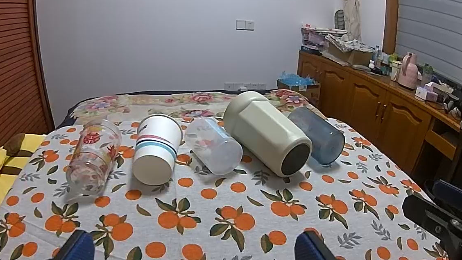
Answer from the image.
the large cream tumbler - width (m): 0.072
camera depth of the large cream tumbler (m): 0.356
